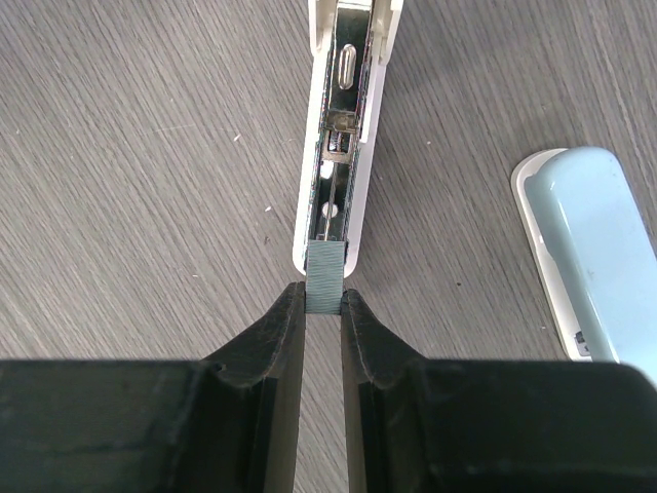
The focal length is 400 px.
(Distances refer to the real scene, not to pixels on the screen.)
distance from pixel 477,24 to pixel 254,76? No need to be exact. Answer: 10 cm.
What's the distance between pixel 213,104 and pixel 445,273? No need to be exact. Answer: 13 cm.
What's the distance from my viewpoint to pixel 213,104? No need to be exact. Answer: 18 cm.
